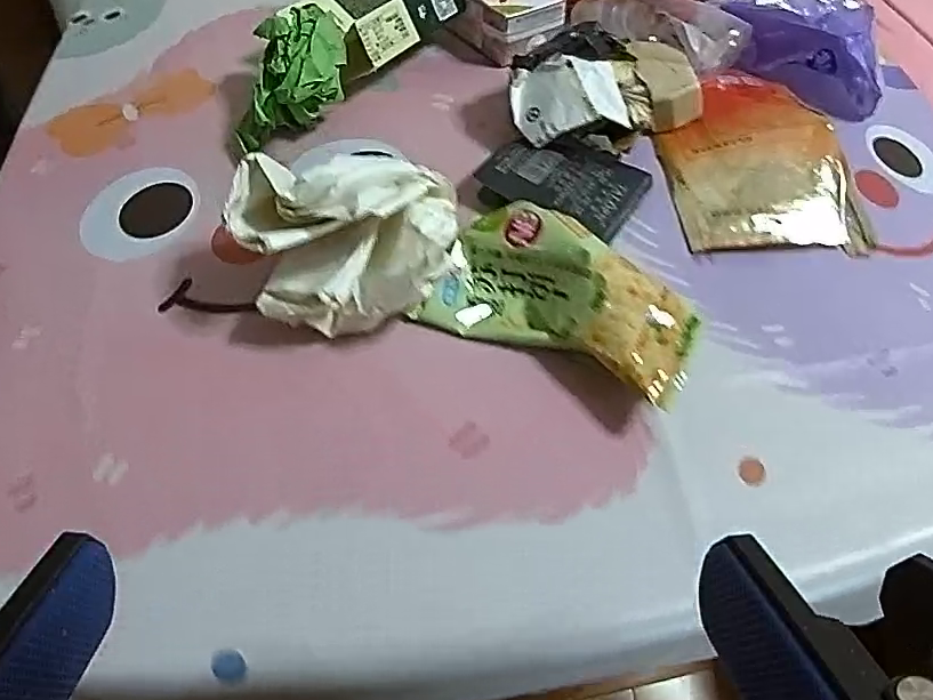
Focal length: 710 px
Moving the white cloth at pixel (359, 233) toward the purple bag at pixel (815, 31): up or down, as seen in the picture?
[A] down
[B] up
=> [B] up
Which side of the image would the white cloth at pixel (359, 233) move toward on its way to the purple bag at pixel (815, 31), the left or the right?
[A] left
[B] right
=> [B] right
Is a finger opening of 4 centimeters too small for the white cloth at pixel (359, 233)?
[A] Yes
[B] No
=> [A] Yes
